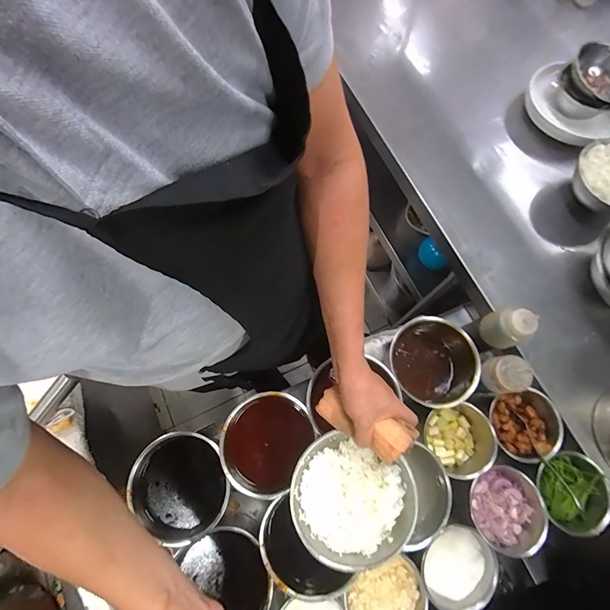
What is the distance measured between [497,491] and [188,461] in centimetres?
65.6

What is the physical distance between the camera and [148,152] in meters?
0.192

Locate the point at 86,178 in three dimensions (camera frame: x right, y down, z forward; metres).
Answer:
(-0.107, -0.062, 0.166)

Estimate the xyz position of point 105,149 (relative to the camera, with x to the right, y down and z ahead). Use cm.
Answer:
(-9.7, -7.5, 16.5)

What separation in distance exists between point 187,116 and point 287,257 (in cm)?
19.3

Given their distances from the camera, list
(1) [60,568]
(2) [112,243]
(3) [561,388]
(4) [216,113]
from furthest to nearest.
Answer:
(3) [561,388] → (1) [60,568] → (4) [216,113] → (2) [112,243]

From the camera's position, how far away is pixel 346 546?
46.9 cm

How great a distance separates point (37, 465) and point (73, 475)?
0.137 ft

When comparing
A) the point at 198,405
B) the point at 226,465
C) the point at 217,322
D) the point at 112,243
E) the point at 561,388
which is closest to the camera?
the point at 112,243

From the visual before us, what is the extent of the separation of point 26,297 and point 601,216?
2.968 feet

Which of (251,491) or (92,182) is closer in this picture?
(92,182)

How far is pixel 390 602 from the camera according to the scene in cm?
52.4

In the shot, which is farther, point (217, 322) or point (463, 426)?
point (463, 426)

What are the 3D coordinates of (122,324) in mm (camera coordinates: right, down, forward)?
(-136, 15, 254)

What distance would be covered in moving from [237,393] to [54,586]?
2.836ft

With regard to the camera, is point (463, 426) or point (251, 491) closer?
point (251, 491)

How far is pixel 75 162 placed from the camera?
0.159 meters

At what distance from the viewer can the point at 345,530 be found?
1.569ft

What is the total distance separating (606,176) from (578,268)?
7.34 inches

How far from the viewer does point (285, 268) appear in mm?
382

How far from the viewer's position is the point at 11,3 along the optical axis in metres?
0.118

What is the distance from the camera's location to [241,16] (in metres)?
0.180

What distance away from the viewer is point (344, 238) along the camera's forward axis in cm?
38.4
